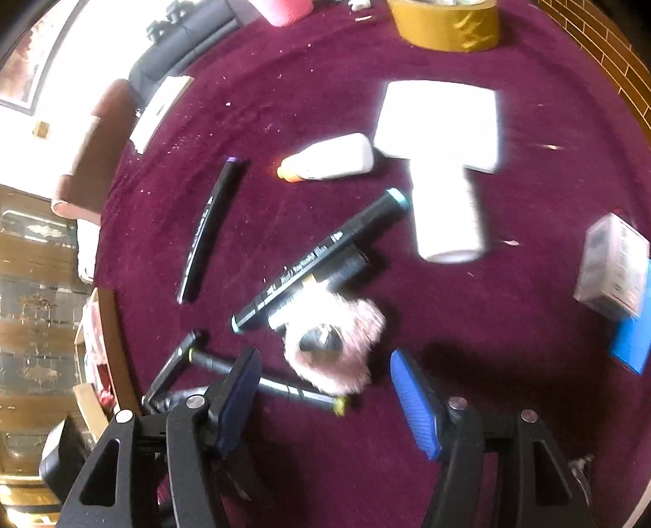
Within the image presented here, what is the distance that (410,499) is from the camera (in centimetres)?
11.0

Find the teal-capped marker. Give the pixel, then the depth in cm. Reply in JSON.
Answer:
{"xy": [324, 257], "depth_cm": 15.4}

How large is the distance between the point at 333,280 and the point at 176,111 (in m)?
0.469

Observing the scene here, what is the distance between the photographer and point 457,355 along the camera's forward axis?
0.124 m

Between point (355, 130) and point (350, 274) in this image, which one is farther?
point (355, 130)

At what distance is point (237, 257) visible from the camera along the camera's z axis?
0.208 meters

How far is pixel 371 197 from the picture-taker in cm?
16.5

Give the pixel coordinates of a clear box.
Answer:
[612,267]

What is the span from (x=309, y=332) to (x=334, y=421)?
0.067 meters

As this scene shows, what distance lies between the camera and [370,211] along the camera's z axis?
0.489 feet

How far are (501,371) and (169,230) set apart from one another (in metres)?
0.342

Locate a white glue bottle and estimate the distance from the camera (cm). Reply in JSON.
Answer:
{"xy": [333, 157], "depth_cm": 16.0}

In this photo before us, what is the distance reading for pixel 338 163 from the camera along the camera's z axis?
0.160 meters

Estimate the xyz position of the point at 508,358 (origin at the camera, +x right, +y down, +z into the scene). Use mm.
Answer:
(101, 50, 110)

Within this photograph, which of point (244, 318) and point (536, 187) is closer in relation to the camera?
point (536, 187)

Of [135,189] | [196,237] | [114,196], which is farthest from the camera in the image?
[114,196]

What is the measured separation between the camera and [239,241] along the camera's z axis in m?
0.211

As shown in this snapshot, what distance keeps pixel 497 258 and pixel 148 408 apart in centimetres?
37.0

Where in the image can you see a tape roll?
(447, 17)

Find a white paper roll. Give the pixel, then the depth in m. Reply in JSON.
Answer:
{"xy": [447, 212], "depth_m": 0.116}

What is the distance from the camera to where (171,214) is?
0.277m

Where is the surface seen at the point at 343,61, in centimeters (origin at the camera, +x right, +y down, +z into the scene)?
(1.9, -20.8, 20.6)
